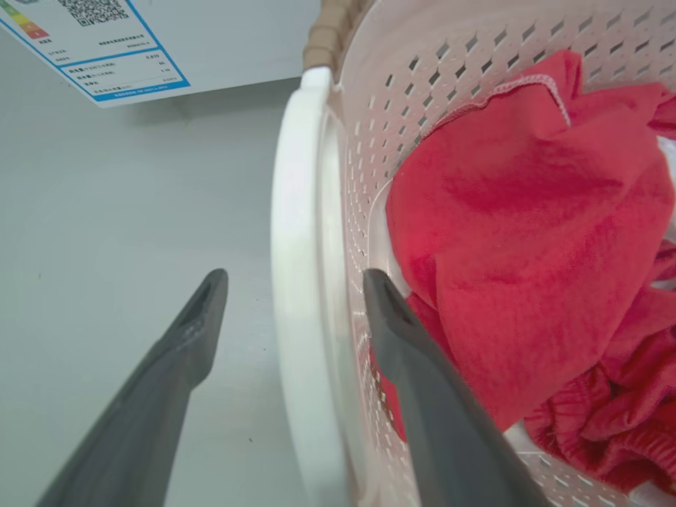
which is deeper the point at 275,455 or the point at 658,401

the point at 275,455

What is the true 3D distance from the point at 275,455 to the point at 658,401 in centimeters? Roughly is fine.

20 centimetres

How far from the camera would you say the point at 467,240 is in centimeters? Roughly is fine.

17 centimetres

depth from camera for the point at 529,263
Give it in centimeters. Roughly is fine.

16 centimetres

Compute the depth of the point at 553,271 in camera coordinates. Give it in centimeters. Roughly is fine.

16 centimetres

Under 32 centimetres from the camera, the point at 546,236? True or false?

true

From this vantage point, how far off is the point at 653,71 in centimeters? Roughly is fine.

18 centimetres

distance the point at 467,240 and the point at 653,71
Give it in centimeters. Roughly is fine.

12 centimetres

